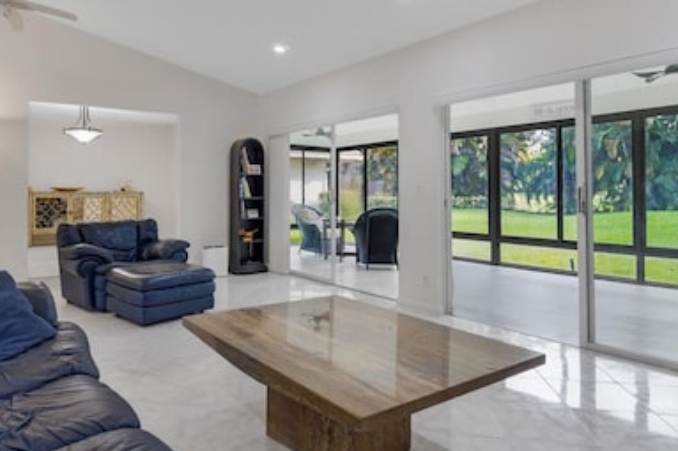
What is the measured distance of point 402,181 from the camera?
5238mm

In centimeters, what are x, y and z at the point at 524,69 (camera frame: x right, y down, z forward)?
(151, -131, 415)

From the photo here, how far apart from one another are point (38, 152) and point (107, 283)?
11.6 ft

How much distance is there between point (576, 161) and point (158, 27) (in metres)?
4.46

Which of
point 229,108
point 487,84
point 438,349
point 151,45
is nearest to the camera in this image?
point 438,349

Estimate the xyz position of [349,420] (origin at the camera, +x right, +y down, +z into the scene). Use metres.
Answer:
(0.02, 0.63, 1.68)

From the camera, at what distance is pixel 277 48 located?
18.3 ft

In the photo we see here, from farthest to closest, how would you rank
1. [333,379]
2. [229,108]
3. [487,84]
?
[229,108] > [487,84] > [333,379]

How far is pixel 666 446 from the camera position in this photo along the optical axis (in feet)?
8.49

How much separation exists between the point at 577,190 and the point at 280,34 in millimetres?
3293

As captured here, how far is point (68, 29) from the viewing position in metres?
5.53

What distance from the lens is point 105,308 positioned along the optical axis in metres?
4.72

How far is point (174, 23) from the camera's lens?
5115mm

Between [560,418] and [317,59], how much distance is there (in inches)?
175

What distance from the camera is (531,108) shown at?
22.8ft

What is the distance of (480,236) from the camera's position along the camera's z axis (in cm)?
778

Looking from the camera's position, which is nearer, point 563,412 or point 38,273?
point 563,412

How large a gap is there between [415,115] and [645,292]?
2483mm

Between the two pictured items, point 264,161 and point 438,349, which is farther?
point 264,161

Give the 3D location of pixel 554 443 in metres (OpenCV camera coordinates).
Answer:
(1.01, 1.03, 2.57)

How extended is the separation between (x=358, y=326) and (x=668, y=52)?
2.72m

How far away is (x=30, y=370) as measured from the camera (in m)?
2.07

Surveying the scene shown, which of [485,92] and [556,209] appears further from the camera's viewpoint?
[556,209]
